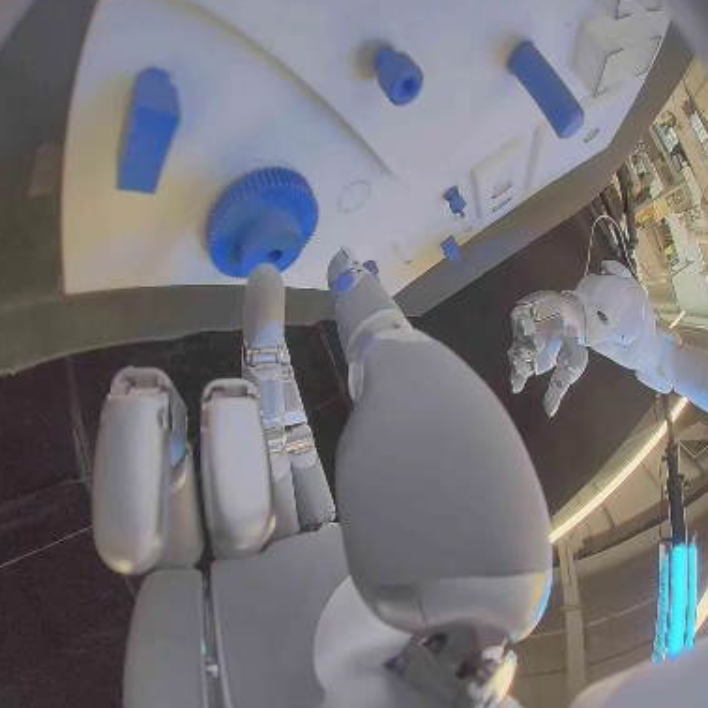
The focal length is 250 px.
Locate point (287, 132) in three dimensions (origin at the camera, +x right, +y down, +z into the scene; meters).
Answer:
(-0.026, -0.074, 0.088)

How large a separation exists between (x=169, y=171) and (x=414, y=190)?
0.16 metres

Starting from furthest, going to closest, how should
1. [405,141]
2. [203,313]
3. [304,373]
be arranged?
[304,373]
[203,313]
[405,141]

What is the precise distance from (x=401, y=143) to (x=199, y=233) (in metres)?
0.11

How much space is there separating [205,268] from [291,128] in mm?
82

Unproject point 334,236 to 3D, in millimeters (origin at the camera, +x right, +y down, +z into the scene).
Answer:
(-14, -69, 179)

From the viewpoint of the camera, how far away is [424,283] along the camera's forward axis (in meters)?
0.44

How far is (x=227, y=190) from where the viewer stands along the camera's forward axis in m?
0.10

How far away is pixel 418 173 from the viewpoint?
14.2 centimetres

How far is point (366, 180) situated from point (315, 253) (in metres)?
0.06

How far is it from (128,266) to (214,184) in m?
0.06

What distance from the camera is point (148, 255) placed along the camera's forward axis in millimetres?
96

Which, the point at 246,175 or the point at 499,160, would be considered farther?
the point at 499,160

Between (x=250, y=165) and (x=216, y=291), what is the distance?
91 mm

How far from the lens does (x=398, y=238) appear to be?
0.767 feet

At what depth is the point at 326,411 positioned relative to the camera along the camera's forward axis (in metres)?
0.81

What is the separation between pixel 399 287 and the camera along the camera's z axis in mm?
391

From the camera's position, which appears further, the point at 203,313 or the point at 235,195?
the point at 203,313

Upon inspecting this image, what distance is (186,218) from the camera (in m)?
0.09

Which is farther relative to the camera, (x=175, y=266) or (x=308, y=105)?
(x=175, y=266)

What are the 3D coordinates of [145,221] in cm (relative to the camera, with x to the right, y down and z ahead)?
(-8.8, -4.8, 8.1)

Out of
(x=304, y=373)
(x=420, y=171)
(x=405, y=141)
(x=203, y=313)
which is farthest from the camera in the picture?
(x=304, y=373)

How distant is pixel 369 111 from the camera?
3.34 inches
